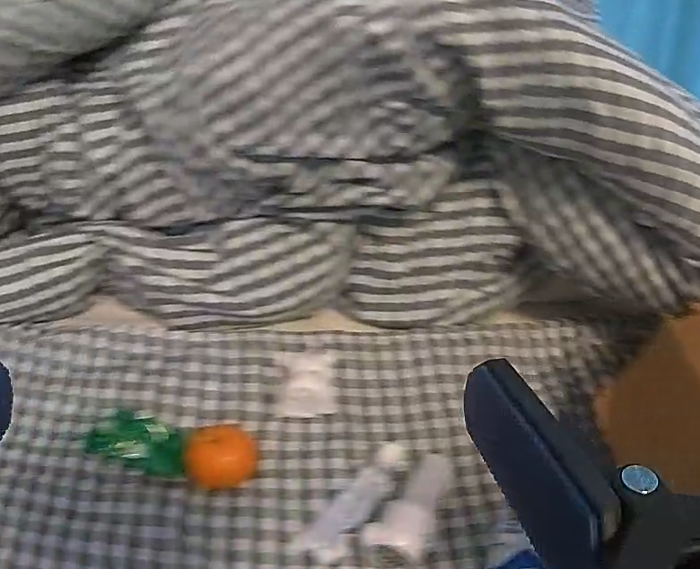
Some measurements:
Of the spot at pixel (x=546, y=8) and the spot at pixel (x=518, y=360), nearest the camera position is the spot at pixel (x=546, y=8).
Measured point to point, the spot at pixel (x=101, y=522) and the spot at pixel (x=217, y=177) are 31 centimetres apart.
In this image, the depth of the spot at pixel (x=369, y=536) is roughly 38 centimetres.
